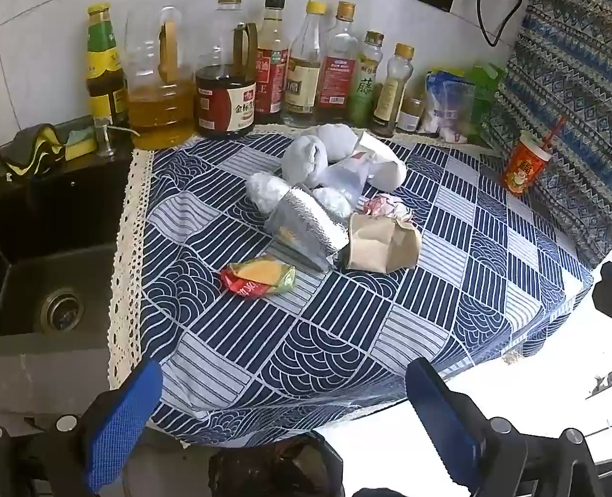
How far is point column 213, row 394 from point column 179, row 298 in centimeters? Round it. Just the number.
10
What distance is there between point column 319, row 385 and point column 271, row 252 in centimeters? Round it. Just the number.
15
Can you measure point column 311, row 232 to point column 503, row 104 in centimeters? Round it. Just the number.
76
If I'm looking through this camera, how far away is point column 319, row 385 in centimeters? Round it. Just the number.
25
